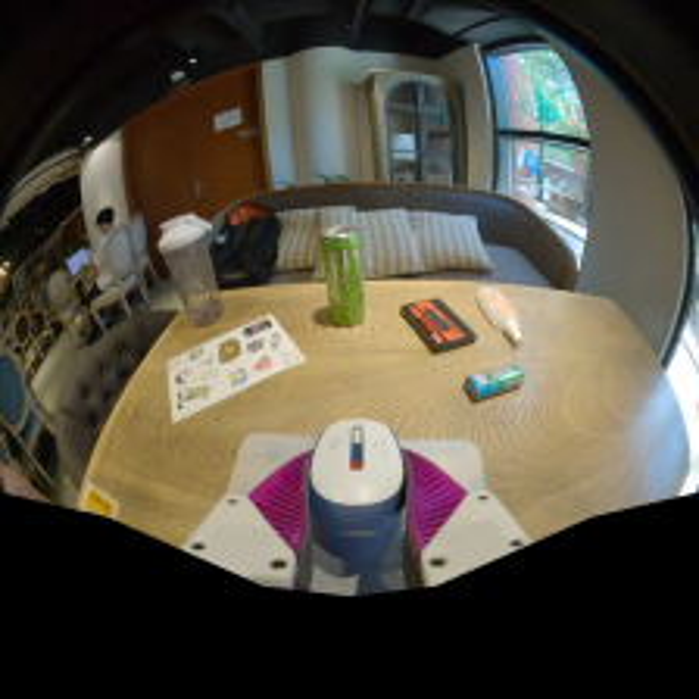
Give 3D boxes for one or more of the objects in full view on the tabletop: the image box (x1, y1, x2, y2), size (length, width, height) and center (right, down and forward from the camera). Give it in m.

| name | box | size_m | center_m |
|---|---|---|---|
| green and blue packet | [465, 365, 524, 403] | [0.088, 0.028, 0.021] | [0.186, 0.044, 0.309] |

